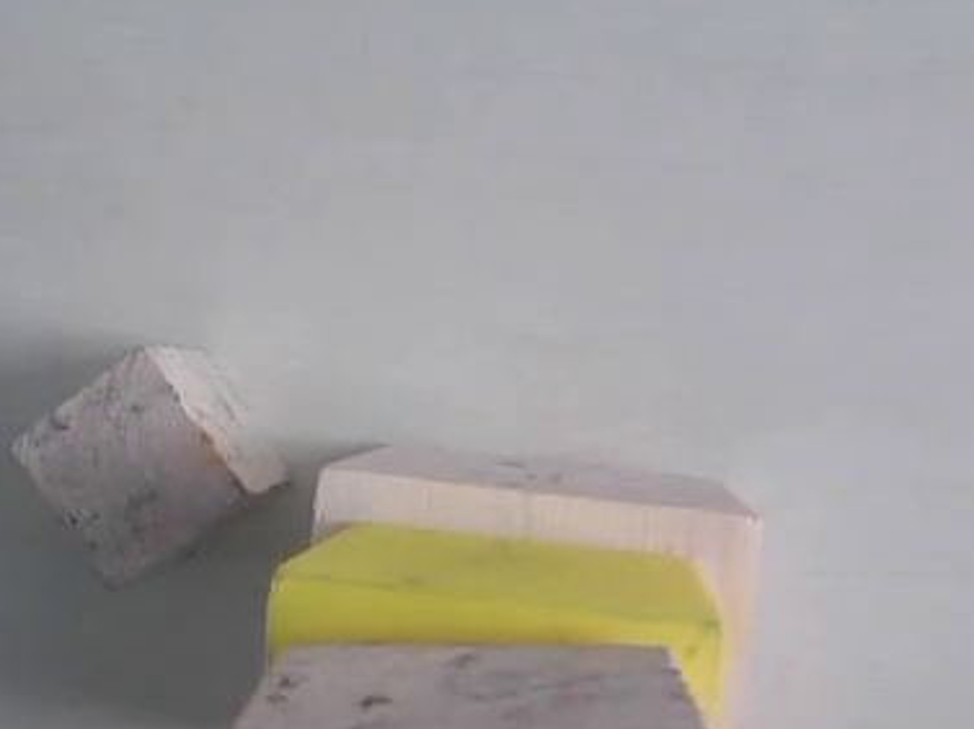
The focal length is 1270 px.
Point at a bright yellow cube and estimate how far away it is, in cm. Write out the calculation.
Pixel: (378, 585)
Endpoints: (278, 576), (723, 641)
Apparent span = sqrt((723 - 278)^2 + (641 - 576)^2) = 450 px
Physical span: about 5.9 cm
Depth = focal length * physical span / apparent span = 1270 * 5.9 / 450 = 16.7 cm
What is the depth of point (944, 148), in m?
0.281
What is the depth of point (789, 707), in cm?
30.2
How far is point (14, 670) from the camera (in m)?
0.333
